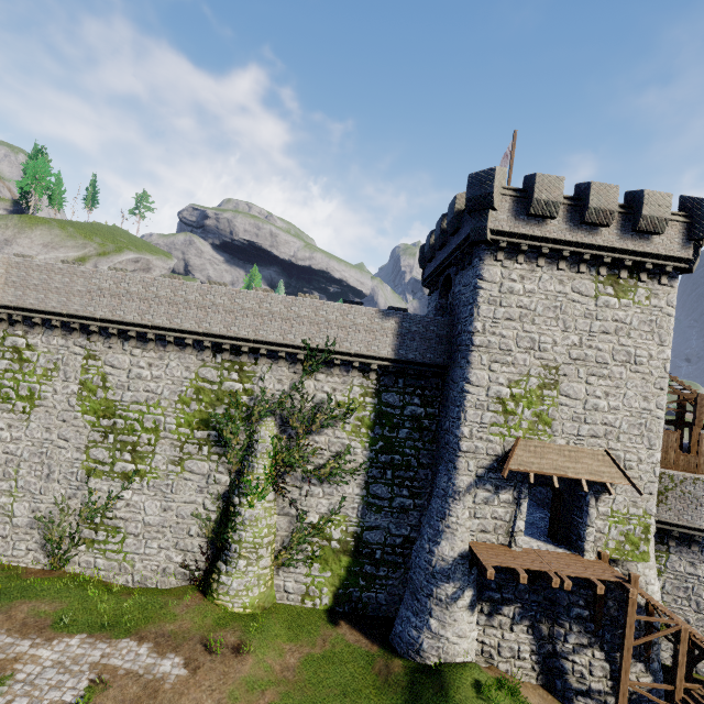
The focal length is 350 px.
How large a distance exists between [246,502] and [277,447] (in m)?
3.08

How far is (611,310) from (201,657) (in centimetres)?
2375

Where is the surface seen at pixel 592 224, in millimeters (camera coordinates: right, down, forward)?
(11160, -5899, 16344)

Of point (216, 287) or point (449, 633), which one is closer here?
point (449, 633)

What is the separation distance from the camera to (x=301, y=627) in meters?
17.6

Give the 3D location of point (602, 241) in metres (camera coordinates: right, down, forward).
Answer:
(11.67, -5.16, 16.42)

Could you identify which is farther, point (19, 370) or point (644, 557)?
point (19, 370)

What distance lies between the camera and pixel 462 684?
46.6 feet

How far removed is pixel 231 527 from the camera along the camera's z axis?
17.9 metres

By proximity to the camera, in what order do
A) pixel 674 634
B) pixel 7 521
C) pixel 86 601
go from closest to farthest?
pixel 674 634 → pixel 86 601 → pixel 7 521

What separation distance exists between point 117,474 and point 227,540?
687cm

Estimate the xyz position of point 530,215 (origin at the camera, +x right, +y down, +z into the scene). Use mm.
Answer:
(8228, -6304, 16203)

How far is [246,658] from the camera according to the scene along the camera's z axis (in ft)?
49.4

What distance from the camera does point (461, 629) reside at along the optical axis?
51.0 ft

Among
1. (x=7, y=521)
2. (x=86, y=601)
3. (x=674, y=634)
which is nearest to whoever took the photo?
(x=674, y=634)

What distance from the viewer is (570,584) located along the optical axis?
46.1 ft

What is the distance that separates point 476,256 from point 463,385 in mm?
6255

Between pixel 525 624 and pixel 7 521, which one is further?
pixel 7 521

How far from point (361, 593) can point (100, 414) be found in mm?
16934

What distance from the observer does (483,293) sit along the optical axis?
16.6 m

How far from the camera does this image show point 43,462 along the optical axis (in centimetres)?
1859

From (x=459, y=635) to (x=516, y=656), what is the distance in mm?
3040

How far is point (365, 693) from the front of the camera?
585 inches
